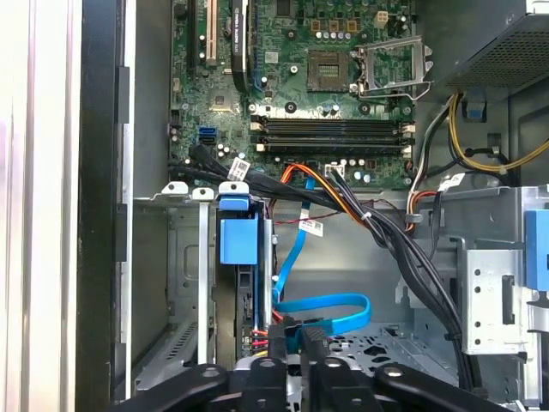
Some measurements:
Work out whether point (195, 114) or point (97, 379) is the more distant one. The farther one is point (195, 114).
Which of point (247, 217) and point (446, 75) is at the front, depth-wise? Point (247, 217) is closer to the camera.
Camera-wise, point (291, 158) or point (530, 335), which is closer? That would be point (530, 335).
